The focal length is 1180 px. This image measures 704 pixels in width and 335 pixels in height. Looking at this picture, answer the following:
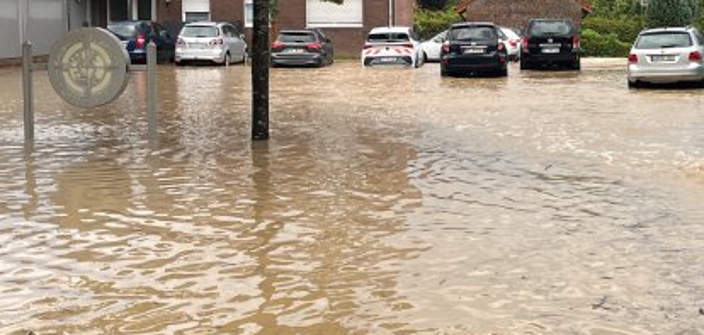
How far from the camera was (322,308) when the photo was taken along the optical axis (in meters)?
6.64

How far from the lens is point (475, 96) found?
23939 mm

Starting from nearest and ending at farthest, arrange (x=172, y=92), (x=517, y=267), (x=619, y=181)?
(x=517, y=267), (x=619, y=181), (x=172, y=92)

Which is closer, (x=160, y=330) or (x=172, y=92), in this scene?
(x=160, y=330)

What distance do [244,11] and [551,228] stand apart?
40.7 metres

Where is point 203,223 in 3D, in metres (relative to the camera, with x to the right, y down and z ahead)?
(-1.16, 0.44, 9.34)

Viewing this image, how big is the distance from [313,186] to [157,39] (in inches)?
1119

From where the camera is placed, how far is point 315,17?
49461 mm

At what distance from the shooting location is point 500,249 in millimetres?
8280

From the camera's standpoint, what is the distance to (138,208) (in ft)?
33.1

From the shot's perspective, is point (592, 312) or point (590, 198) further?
point (590, 198)

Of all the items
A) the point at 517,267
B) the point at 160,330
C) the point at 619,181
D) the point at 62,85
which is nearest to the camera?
the point at 160,330

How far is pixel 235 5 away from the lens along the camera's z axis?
48.5m

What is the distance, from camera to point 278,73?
3353 cm

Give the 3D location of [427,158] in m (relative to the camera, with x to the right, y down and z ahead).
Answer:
(0.88, -0.10, 13.60)

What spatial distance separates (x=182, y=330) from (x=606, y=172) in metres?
7.06

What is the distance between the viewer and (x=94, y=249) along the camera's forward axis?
8.34 metres

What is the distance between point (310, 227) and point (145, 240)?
1311 millimetres

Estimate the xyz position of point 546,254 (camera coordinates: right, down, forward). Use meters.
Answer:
(1.34, 0.59, 8.09)

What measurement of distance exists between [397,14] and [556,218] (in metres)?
41.0

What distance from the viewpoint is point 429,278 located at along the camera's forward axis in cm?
740

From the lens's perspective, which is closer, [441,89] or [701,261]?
[701,261]

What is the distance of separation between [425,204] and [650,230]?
2.09 m
